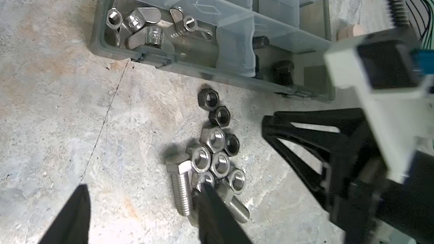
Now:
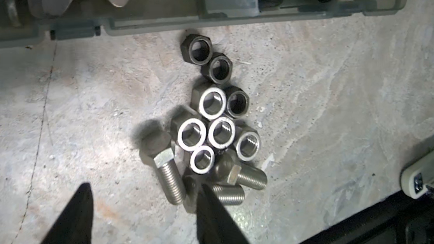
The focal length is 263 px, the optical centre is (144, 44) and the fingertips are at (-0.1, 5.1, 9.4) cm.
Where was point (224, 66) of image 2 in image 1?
[225, 115]
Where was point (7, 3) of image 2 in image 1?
[115, 34]
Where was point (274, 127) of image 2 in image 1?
[254, 176]
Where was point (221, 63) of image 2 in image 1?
[223, 113]
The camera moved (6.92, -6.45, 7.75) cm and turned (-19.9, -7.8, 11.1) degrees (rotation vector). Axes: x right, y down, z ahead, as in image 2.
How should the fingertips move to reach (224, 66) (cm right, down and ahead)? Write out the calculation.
In image 1: (225, 115)
Lens distortion: small, but non-square pixels can throw off triangulation
Estimated depth ≈ 20.2 cm
Right of the camera ≈ 6.2 cm
Down from the camera ≈ 1.5 cm
Offset = (right, down, depth) - fingertips = (6.2, 1.5, 20.2) - (-0.1, 5.1, 9.4) = (6.3, -3.6, 10.8) cm
If I closed now, would that point be between the fingertips? no
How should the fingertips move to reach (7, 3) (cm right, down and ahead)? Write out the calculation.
In image 1: (115, 34)
Lens distortion: small
Without the rotation = (115, 34) rotated by (19.9, 7.8, -11.1) degrees = (139, -59)
Parallax in x = 139 - 7 = 132 px
Pixels from centre = 139 - 144 = -5 px
Depth = (focal length × move right - pixels from centre × move ahead) / parallax = (263 × 6.92 - (-5) × 7.75) / 132 = (1819.96 - (-38.75)) / 132 = 1858.71 / 132 = 14.1 cm
Right of the camera = (x - centre x) × depth / focal length = (7 - 144) × 14.1 / 263 = -7.3 cm
Down from the camera = (y - centre y) × depth / focal length = (3 - 44) × 14.1 / 263 = -2.2 cm
Offset = (right, down, depth) - fingertips = (-7.3, -2.2, 14.1) - (-0.1, 5.1, 9.4) = (-7.2, -7.3, 4.7) cm
If I closed now, would that point be between the fingertips? no
